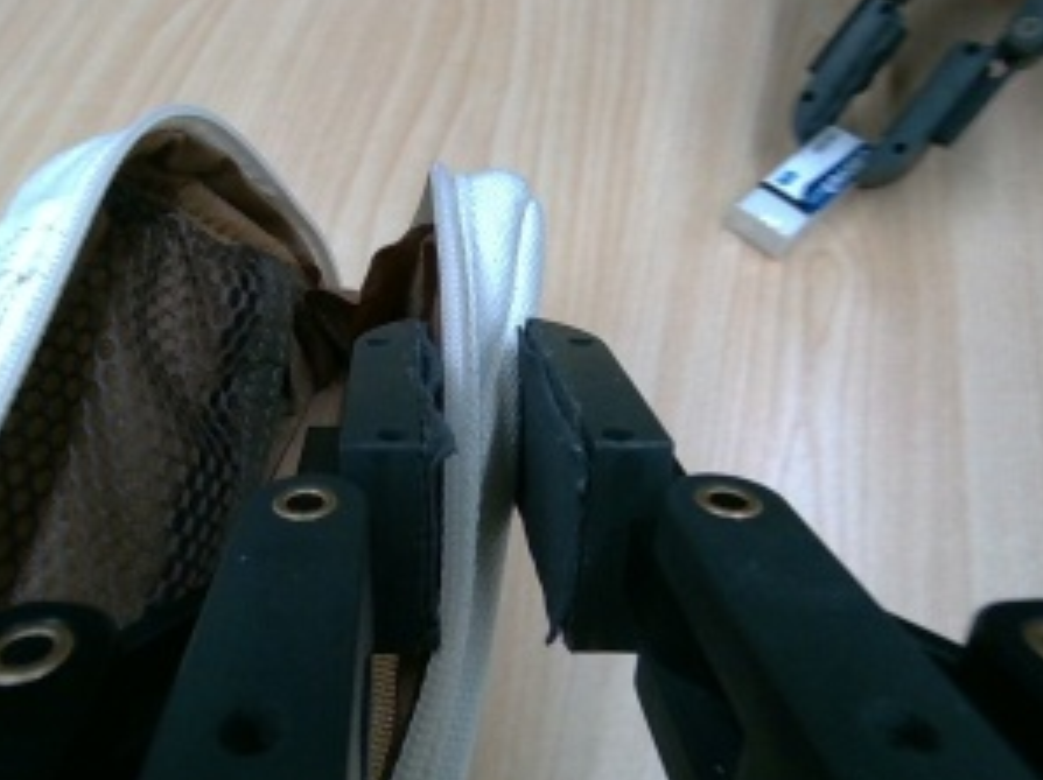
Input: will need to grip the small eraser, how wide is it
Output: 1.6 centimeters
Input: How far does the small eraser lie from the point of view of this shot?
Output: 21.3 centimeters
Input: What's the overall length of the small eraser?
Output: 4.2 centimeters
